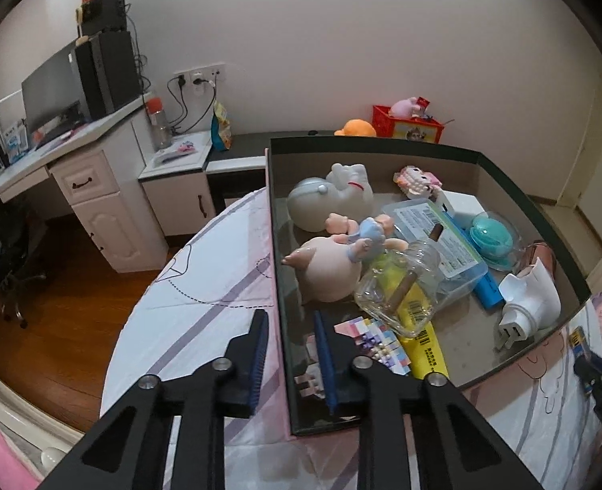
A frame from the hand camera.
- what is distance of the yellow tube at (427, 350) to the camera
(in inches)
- 4.9 inches
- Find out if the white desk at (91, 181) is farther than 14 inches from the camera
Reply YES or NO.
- YES
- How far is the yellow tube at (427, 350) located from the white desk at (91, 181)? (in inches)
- 39.9 inches
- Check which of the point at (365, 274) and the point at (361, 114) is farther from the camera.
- The point at (361, 114)
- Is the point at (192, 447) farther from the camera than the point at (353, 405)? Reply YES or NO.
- NO
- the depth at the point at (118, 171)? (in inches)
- 27.0 inches
